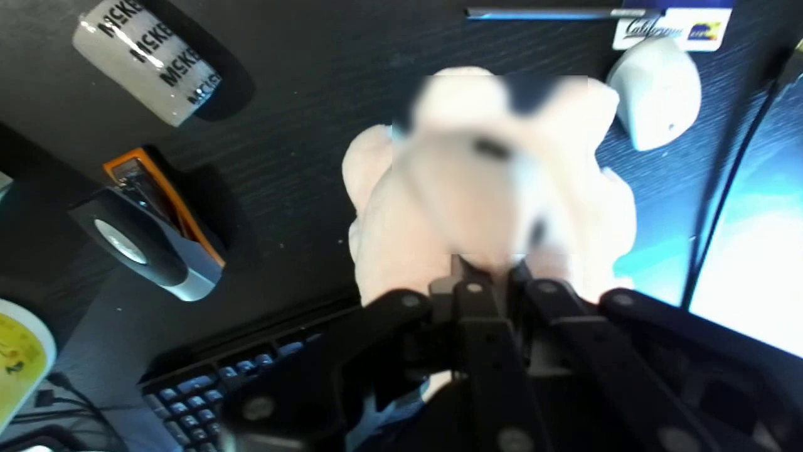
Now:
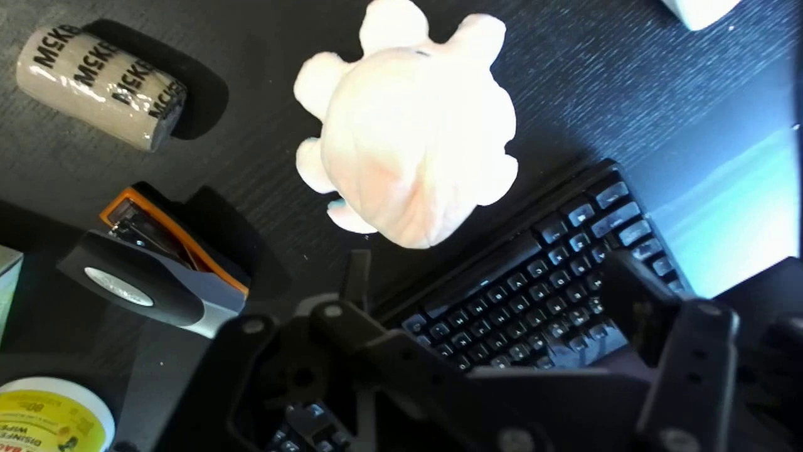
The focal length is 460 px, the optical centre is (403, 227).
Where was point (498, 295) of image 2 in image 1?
hidden
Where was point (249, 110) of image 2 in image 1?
[270, 111]
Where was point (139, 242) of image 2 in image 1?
[142, 203]
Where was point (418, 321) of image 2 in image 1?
hidden
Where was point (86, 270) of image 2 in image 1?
[96, 221]
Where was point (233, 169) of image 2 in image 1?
[239, 156]
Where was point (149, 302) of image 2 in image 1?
[143, 261]
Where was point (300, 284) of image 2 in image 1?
[269, 267]
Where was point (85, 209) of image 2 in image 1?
[89, 155]
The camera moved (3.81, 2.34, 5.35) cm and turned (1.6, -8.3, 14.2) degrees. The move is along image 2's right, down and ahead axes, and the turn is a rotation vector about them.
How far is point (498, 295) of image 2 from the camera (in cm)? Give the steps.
Match in image 1: hidden, so can't triangulate
Depth ≈ 36.9 cm
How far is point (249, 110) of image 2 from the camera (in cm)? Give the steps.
Match in image 1: (270, 111)
Lens distortion: small
Corrected for the turn = (270, 111) rotated by (-1.6, 8.3, -14.2) degrees = (318, 155)
Parallax in x = 318 - 249 = 69 px
Pixels from centre = 318 - 403 = -85 px
Depth = (focal length × move right - pixels from centre × move ahead) / parallax = (460 × 3.81 - (-85) × 5.35) / 69 = (1752.6 - (-454.75)) / 69 = 2207.35 / 69 = 32.0 cm
